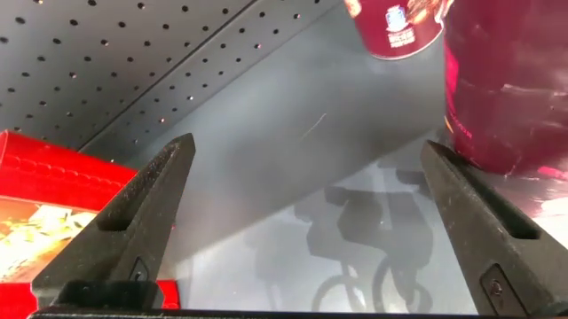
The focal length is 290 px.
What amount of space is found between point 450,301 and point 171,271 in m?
0.24

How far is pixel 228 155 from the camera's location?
0.29 meters

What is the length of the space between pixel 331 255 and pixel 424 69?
0.16m

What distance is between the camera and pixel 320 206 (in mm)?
231

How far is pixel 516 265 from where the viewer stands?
0.07 m

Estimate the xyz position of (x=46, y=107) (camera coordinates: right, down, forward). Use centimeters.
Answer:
(-23.9, -5.5, 28.5)

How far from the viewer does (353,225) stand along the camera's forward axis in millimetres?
213

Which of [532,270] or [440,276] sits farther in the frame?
[440,276]

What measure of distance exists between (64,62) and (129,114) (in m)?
0.08

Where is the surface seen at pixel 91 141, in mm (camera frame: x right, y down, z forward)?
(-230, -25, 339)

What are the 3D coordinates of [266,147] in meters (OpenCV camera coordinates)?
(-0.019, -0.014, 0.276)

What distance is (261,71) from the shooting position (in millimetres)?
307

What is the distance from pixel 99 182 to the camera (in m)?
0.25

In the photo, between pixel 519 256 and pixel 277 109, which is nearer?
pixel 519 256

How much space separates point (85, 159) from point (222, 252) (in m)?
0.14

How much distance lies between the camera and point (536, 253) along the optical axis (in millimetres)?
71

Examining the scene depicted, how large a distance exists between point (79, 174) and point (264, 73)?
0.635 ft

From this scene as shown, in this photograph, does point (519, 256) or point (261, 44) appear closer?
point (519, 256)

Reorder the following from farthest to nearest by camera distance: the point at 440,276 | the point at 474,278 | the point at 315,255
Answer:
the point at 315,255, the point at 440,276, the point at 474,278

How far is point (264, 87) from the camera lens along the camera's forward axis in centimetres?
30.2

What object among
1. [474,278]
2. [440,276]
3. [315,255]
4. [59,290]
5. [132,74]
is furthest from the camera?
[132,74]

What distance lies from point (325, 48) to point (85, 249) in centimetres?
26.1

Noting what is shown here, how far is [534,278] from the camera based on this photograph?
6.6 centimetres
